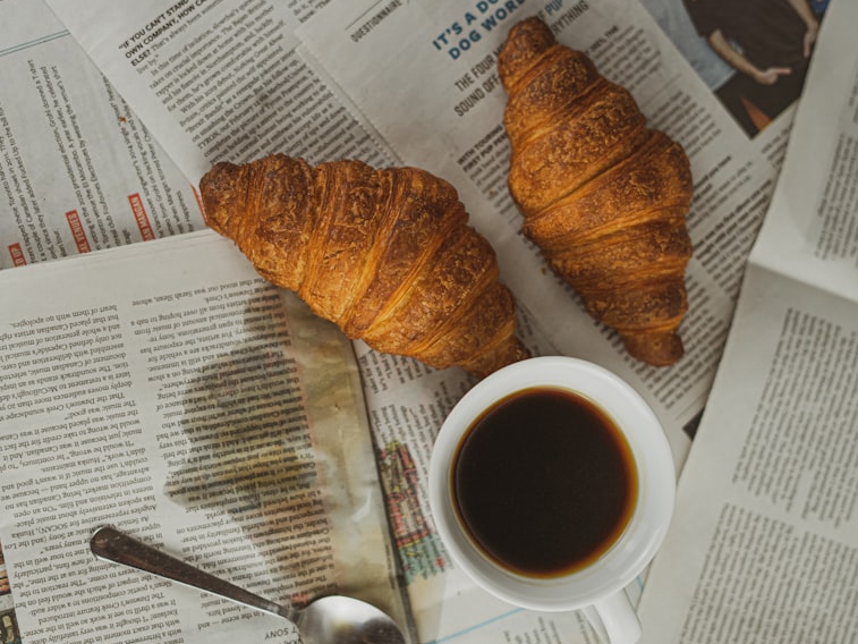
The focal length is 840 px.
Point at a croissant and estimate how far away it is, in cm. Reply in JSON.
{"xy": [599, 192], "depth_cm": 31.4}
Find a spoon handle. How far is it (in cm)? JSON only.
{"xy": [175, 568], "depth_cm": 34.6}
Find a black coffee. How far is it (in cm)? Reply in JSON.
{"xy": [544, 483], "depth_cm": 33.3}
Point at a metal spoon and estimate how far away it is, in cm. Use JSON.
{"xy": [315, 620], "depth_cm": 35.0}
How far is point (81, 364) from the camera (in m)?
0.353
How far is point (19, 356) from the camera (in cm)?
35.1
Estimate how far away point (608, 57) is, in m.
0.365
